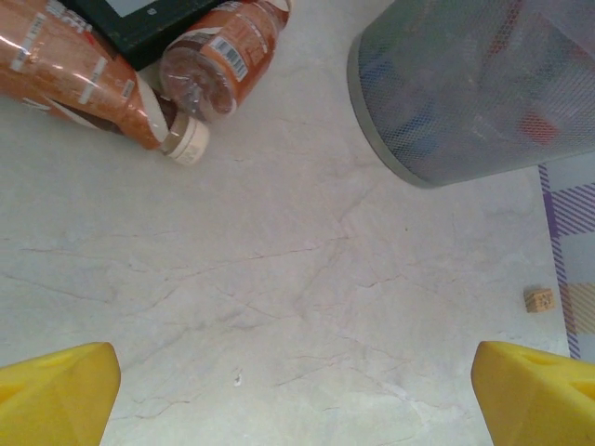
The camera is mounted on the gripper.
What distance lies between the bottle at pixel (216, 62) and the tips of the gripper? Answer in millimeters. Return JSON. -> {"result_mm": 197}
